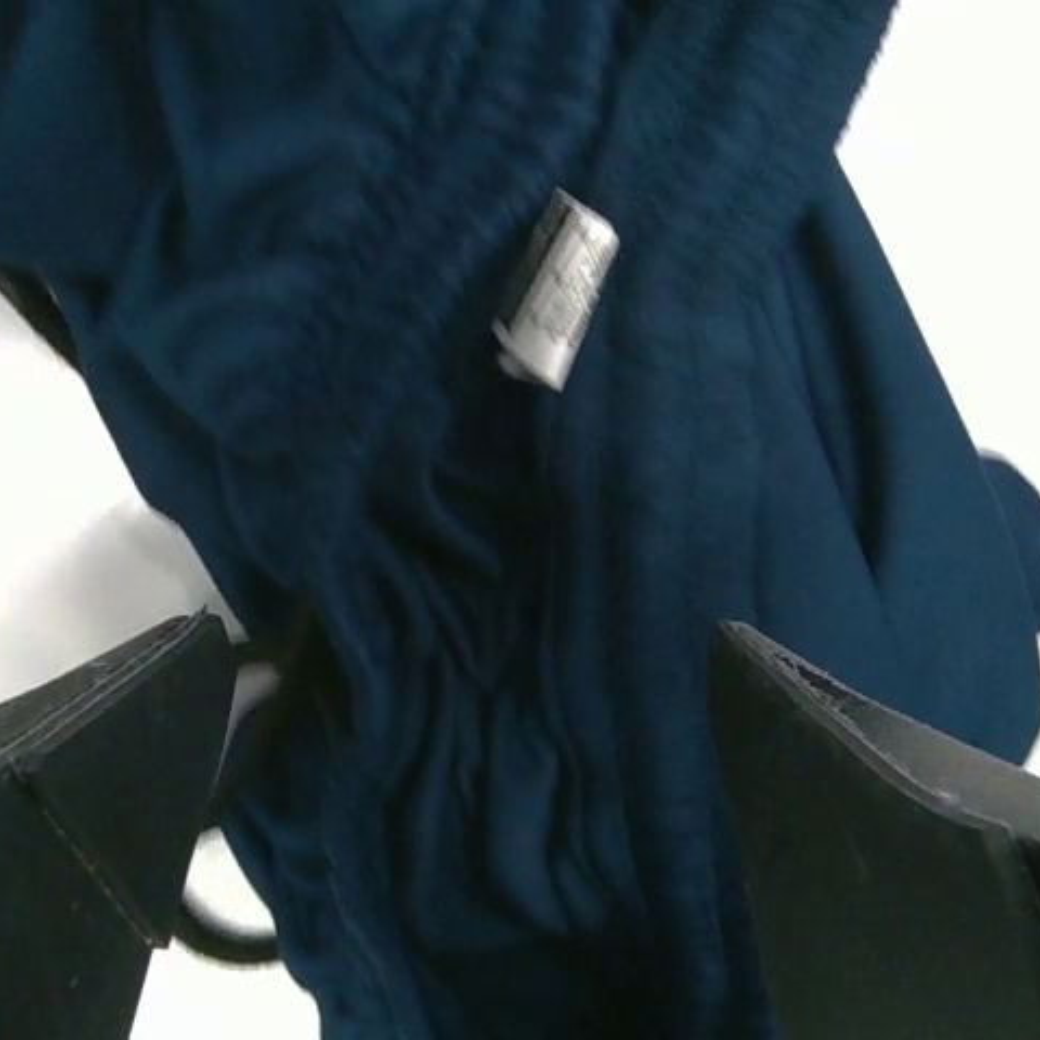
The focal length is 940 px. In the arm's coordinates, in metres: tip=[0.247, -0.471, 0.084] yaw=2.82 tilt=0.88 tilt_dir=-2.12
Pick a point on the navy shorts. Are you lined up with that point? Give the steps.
Navy shorts: pixel (516, 499)
Where the gripper would land if it went straight down: (412, 600)
Gap right in the picture: about 0.022 m
Gap up in the picture: about 0.021 m
Picture right, in the arm's axes = (cos(yaw), sin(yaw)) = (cos(2.82), sin(2.82)) = (-0.949, 0.316)
Picture up, in the arm's axes = (-sin(yaw), cos(yaw)) = (-0.316, -0.949)
Move = gap right * picture right + gap up * picture up = 0.022 * (-0.949, 0.316) + 0.021 * (-0.316, -0.949) = (-0.028, -0.013) m
New position = tip + move = (0.247, -0.471) + (-0.028, -0.013) = (0.219, -0.484) m
Length of the move = sqrt((-0.028)^2 + (-0.013)^2) = 0.031 m
Lined up (within 0.02 m)? 0.031 >= 0.02, so no
